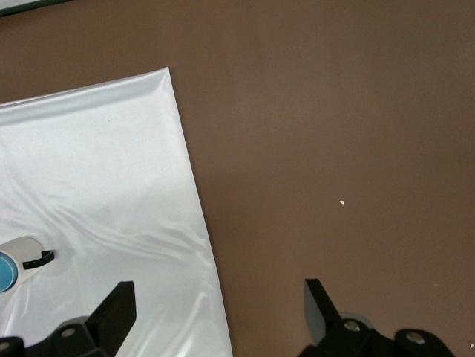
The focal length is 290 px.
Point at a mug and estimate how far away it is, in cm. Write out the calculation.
Position in the image: (24, 256)
Endpoints: (10, 241), (29, 276)
Apparent size = √((29 − 10)² + (276 − 241)²) = 40 px
Physical size ≈ 8.1 cm
Distance = focal length × physical size ÷ apparent size = 290 × 8.1 ÷ 40 = 58.7 cm
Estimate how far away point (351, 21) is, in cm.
56.8
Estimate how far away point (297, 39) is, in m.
0.573
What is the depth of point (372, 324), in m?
0.653
